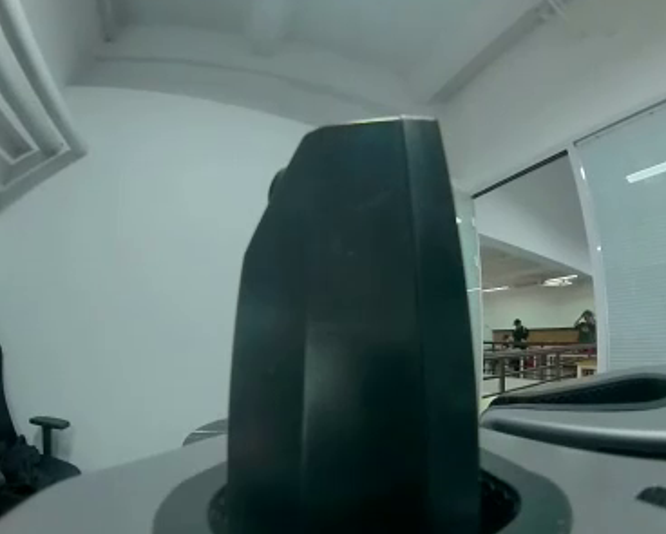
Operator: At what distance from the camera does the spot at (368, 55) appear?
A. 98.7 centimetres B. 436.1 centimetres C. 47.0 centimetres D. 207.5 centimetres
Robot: D.
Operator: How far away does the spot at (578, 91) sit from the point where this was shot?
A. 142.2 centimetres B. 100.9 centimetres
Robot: A.
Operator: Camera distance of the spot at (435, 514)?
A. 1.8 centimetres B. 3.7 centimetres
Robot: B.
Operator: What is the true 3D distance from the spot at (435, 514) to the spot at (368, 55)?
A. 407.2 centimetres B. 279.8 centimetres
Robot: B.
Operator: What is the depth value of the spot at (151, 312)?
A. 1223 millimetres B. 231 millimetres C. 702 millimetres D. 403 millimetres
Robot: A.
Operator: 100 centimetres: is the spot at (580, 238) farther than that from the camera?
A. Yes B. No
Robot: A.
